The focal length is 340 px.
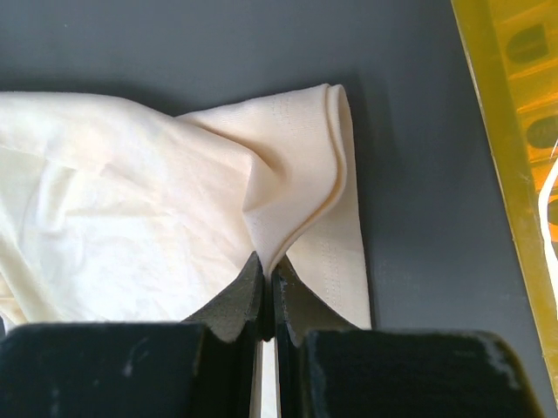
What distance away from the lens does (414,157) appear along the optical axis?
5.09 inches

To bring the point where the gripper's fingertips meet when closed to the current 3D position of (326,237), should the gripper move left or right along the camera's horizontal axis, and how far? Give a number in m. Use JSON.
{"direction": "right", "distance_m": 0.026}

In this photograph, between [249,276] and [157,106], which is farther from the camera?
[157,106]

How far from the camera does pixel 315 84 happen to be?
0.139 meters

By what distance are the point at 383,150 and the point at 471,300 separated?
7.0 cm

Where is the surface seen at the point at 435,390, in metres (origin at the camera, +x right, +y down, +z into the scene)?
(0.014, 0.016, 0.030)

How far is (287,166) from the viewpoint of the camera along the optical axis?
6.08 inches

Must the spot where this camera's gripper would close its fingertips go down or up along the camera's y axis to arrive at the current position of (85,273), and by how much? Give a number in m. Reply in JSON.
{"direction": "down", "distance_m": 0.034}

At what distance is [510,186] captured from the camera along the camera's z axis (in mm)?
101

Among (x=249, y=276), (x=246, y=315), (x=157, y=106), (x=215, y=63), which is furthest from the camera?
(x=157, y=106)

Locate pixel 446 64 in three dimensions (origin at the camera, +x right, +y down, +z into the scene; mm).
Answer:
(56, -50, 114)

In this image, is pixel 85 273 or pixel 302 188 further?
pixel 85 273

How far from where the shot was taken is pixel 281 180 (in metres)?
0.158

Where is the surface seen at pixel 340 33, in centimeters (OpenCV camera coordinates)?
(2.3, -6.7, 12.7)

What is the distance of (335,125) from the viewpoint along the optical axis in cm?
13.5

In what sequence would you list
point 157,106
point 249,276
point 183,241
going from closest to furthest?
point 249,276
point 157,106
point 183,241

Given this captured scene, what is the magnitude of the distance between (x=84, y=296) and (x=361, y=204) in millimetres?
284

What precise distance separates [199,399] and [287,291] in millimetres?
64

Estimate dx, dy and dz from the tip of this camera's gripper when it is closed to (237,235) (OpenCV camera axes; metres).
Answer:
(-0.019, -0.007, 0.036)

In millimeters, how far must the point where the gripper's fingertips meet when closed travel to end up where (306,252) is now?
25

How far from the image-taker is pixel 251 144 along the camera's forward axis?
0.159 metres

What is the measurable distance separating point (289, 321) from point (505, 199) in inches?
3.06

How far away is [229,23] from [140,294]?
7.99 inches

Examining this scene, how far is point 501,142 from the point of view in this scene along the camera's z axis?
0.324ft

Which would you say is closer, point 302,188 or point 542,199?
point 542,199

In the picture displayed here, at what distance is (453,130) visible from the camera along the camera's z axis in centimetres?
12.0

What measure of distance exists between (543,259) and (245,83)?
5.17 inches
